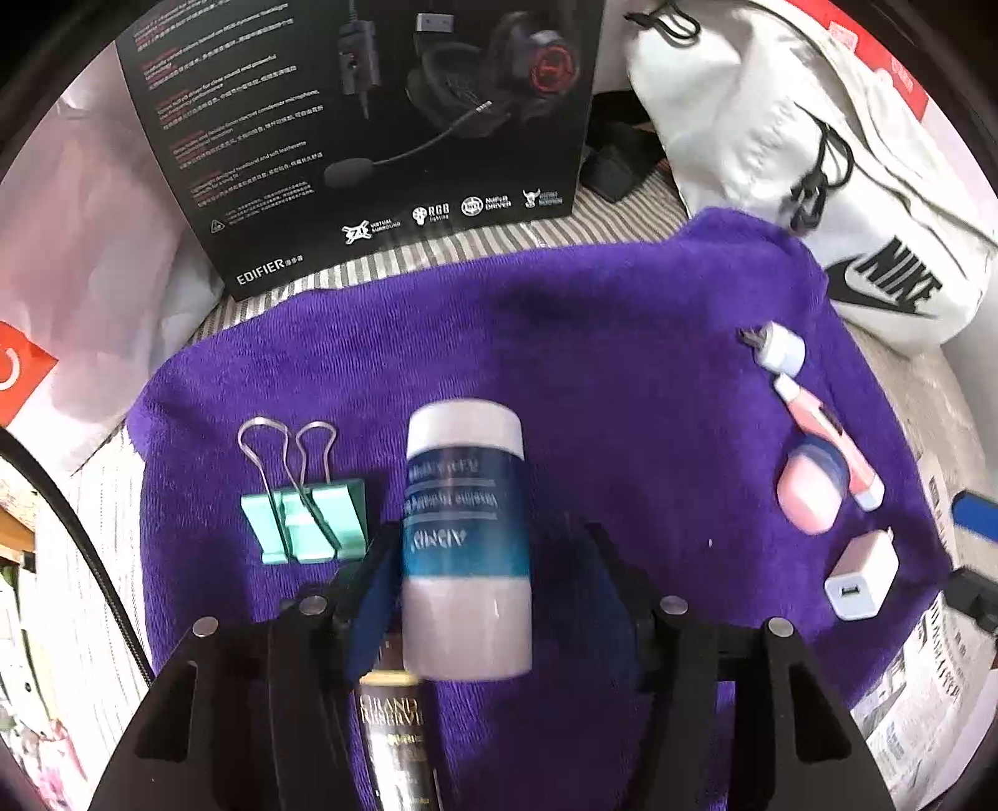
1. Teleop here, how wide is the blue-labelled Vaseline bottle so I can set the jaws?
About 1.3 in.
2. Distance from the green binder clip at (305, 518) to the dark tube at (392, 737)?
About 3.0 in.
3. So how far away from us is the purple towel in this picture?
About 6.1 in.
4. Depth reading at the dark tube?
About 3.5 in.
